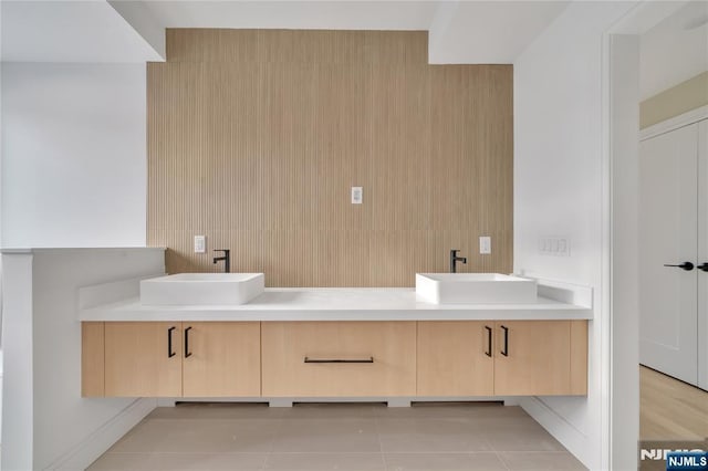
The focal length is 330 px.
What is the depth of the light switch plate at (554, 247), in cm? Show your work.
Edges: (538, 246), (571, 246)
True span ≈ 18.2 cm
Span in pixels = 571 − 538 = 33 px
Distance from the camera = focal length × true span ÷ span in pixels = 330 × 18.2 ÷ 33 = 182.0 cm
